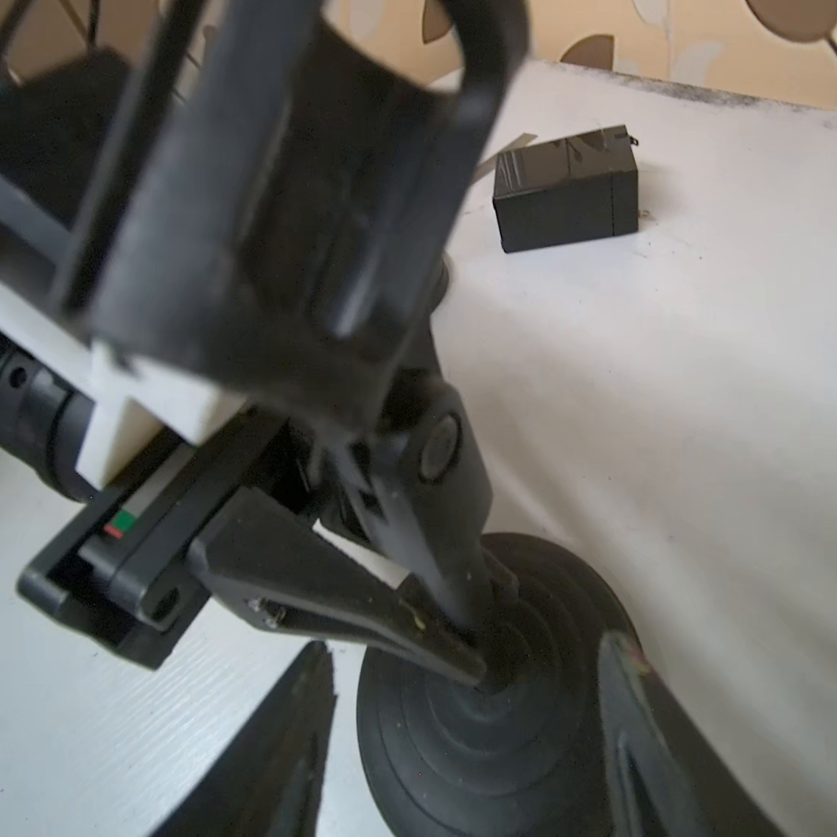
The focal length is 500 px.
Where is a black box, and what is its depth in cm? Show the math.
Location: (566, 184)
Endpoints: (494, 200), (637, 177)
Span in the image = sqrt((637 - 494)^2 + (200 - 177)^2) = 145 px
Physical span ≈ 9.8 cm
Distance = focal length * physical span / span in the image = 500 * 9.8 / 145 = 33.8 cm
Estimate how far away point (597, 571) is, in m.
0.214
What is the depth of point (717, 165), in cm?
38.9
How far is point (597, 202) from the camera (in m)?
0.348
